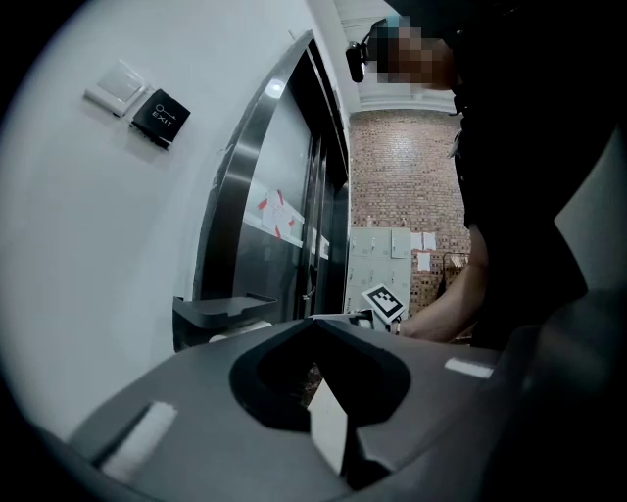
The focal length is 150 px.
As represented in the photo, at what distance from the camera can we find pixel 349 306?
1.779 meters

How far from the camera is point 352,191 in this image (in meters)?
2.384

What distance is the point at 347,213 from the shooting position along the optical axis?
1.997 m
